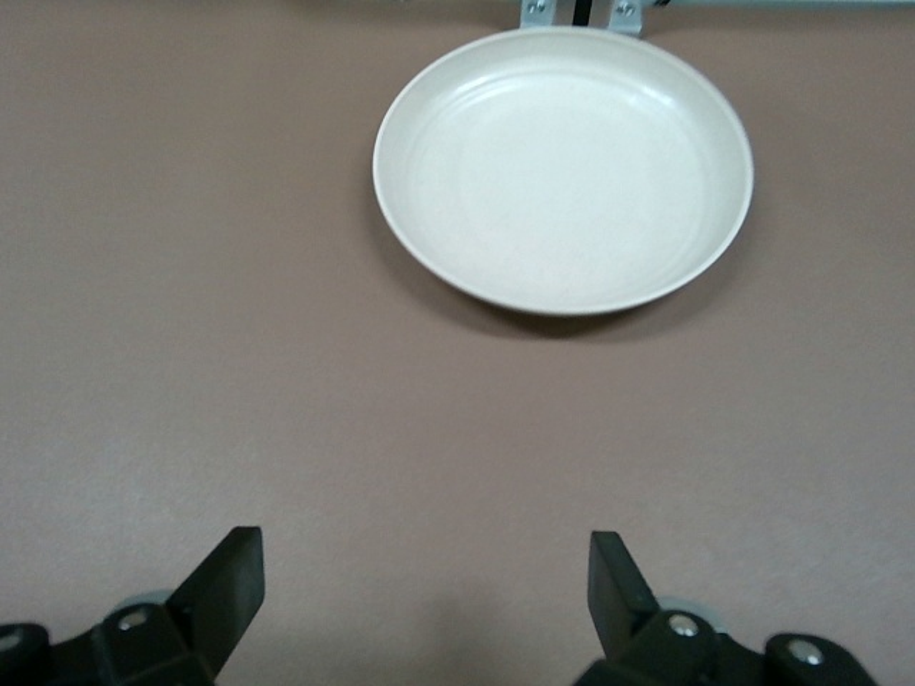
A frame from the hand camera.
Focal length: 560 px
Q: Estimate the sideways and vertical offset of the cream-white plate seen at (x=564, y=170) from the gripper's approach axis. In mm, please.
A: Right 68 mm; up 150 mm.
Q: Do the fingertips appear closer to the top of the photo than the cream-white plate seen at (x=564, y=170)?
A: No.
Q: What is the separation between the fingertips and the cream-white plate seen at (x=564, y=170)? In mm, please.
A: Around 233 mm.
